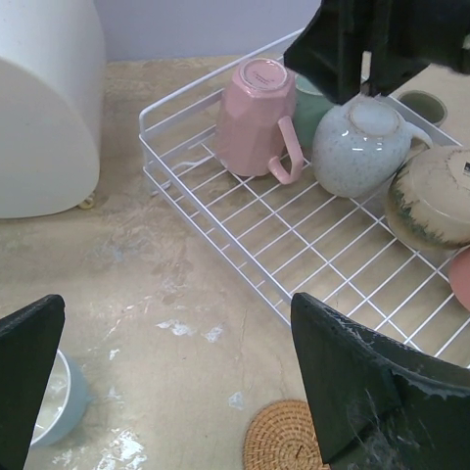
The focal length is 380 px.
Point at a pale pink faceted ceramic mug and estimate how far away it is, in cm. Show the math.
Position in the image: (255, 124)
Opposite edges: (257, 175), (268, 59)
Size in the image = sqrt((268 - 257)^2 + (175 - 59)^2) = 117 px
True size: about 12.6 cm
Distance from the camera = focal length * true size / size in the image = 380 * 12.6 / 117 = 40.9 cm
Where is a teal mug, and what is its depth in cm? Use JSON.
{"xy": [313, 105], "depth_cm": 43.8}
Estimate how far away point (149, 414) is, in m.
0.368
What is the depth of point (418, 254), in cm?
45.0
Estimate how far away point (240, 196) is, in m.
0.491
